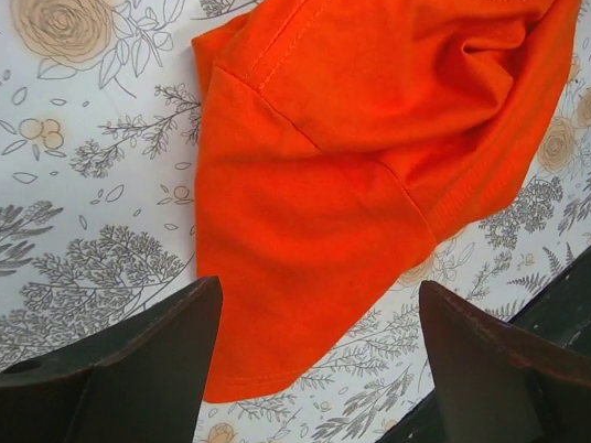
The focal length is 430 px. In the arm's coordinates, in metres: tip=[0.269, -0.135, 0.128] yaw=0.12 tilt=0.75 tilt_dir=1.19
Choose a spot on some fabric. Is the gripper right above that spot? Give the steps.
Fabric: pixel (378, 103)
Spot straight below the gripper: (258, 239)
Error right in the picture ≈ 0.059 m
Error up in the picture ≈ 0.067 m
Picture right, in the arm's axes = (cos(yaw), sin(yaw)) = (cos(0.12), sin(0.12)) = (0.993, 0.120)
Picture up, in the arm's axes = (-sin(yaw), cos(yaw)) = (-0.120, 0.993)
Move = error right · picture right + error up · picture up = 0.059 · (0.993, 0.120) + 0.067 · (-0.120, 0.993) = (0.051, 0.074) m
Goal = tip + move = (0.269, -0.135) + (0.051, 0.074) = (0.320, -0.061) m
Length of the move = √(0.051² + 0.074²) = 0.090 m
Lined up (within 0.02 m)? 0.090 ≥ 0.02, so no
